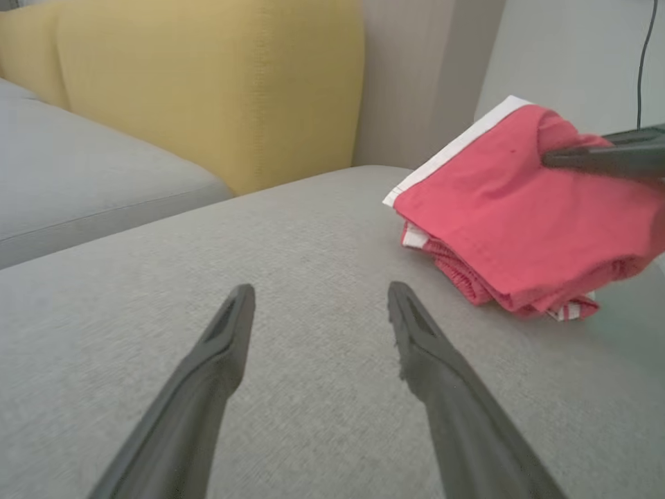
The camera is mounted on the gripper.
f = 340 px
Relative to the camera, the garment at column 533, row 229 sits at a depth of 24.9 centimetres.
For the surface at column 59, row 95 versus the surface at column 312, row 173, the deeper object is the surface at column 59, row 95.
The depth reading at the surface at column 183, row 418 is 6.2 centimetres.
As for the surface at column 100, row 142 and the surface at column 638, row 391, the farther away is the surface at column 100, row 142.
